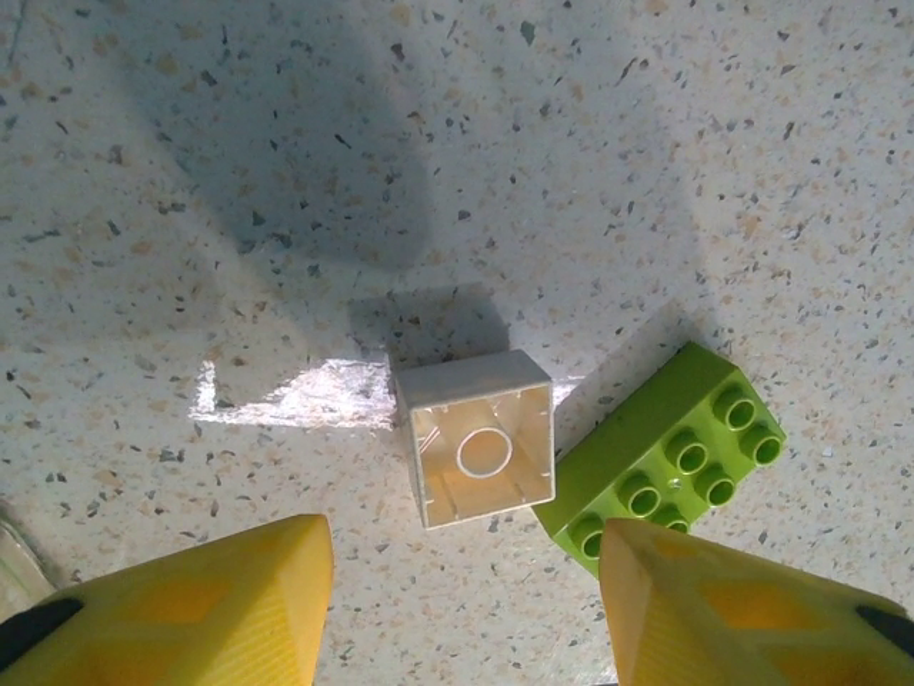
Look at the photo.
Suppose the green brick at 667,458 and the white lego at 477,413 switched positions. On which side of the green brick at 667,458 would the white lego at 477,413 then be, right or left? Return JSON. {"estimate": "right"}
Which arrow key, right or left, moves a cursor on this image from the white lego at 477,413 toward the green brick at 667,458? Return JSON. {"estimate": "right"}
